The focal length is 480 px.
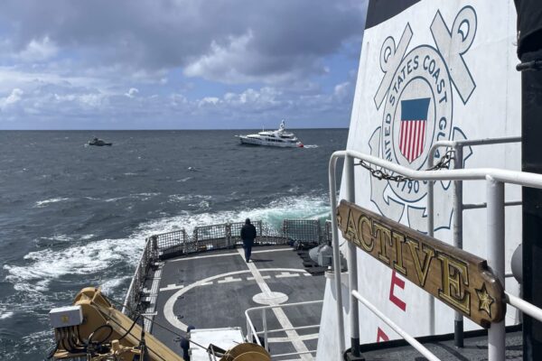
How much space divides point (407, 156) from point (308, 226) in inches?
797

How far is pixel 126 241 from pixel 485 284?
37928mm

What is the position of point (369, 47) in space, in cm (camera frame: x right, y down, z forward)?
(184, -248, 897)

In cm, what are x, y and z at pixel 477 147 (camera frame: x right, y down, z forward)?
(235, -38, 550)

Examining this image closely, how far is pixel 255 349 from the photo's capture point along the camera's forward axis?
859 cm

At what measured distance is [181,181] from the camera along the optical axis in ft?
251

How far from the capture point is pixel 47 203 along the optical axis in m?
58.5

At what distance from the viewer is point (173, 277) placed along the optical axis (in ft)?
64.2

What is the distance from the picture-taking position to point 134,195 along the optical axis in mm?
62688

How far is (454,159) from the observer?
436cm

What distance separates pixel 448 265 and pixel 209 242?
22.2 m

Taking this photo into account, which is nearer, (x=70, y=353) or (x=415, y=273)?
(x=415, y=273)

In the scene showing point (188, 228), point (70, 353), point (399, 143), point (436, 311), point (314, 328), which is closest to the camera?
point (436, 311)

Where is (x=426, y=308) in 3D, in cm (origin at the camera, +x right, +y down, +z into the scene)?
(191, 156, 590)

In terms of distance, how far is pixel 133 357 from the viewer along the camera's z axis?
847cm

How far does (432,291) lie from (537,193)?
2.39ft

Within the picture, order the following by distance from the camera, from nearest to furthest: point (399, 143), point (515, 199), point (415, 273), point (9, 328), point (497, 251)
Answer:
point (497, 251), point (415, 273), point (515, 199), point (399, 143), point (9, 328)

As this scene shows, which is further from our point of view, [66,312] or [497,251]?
[66,312]

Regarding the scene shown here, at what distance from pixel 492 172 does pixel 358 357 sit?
87.9 inches

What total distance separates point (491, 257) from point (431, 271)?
455 mm

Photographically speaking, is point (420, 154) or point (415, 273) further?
point (420, 154)

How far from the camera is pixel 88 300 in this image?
29.3 ft

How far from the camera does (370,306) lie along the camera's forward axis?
3.19 metres
